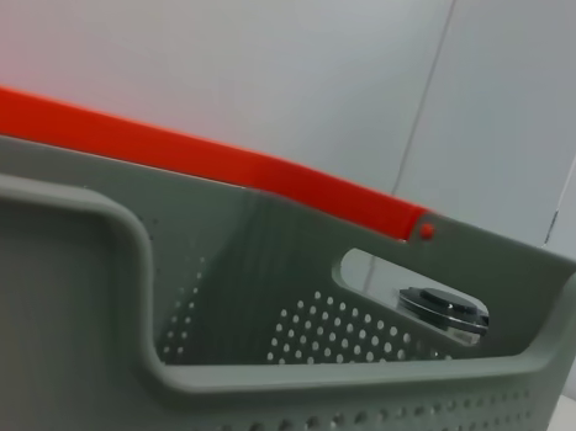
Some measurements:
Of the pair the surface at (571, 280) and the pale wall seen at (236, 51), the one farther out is the pale wall seen at (236, 51).
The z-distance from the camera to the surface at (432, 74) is 64.5 cm.
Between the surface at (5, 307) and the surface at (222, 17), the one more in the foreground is the surface at (5, 307).
